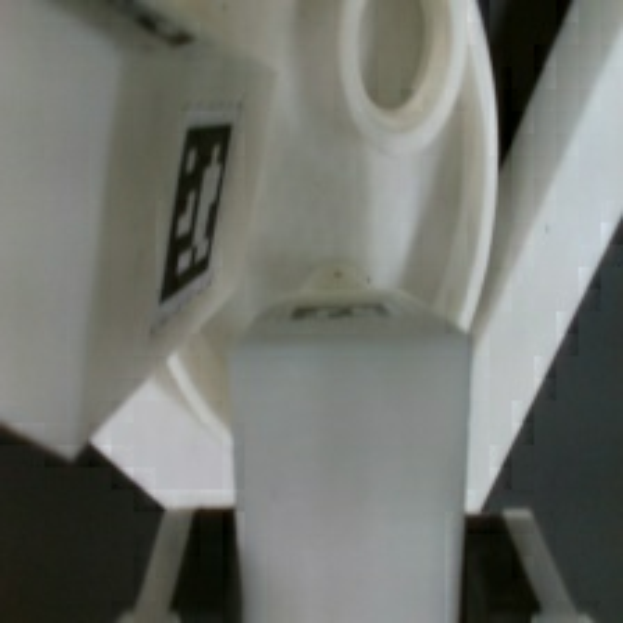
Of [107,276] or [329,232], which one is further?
[329,232]

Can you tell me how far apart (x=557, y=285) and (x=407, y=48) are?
58 millimetres

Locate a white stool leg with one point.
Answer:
(349,418)

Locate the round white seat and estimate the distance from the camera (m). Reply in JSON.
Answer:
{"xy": [418, 126], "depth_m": 0.131}

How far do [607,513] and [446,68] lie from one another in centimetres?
12.6

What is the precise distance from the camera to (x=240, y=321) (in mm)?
147

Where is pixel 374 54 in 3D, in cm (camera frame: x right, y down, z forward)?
(1.8, -4.3, 13.3)

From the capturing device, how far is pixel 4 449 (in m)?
0.168

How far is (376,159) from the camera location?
139 mm

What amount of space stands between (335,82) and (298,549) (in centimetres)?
8.6

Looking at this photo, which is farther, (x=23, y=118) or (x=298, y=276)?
(x=298, y=276)

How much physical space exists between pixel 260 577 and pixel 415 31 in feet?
0.322

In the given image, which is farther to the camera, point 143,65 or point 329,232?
point 329,232

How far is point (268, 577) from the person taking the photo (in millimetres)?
77

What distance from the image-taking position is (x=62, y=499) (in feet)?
0.566

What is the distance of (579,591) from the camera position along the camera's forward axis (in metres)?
0.182

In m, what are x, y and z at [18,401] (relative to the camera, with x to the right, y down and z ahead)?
(-0.044, 0.008, 0.064)

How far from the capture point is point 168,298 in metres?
0.085

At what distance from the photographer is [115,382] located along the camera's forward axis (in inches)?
2.82
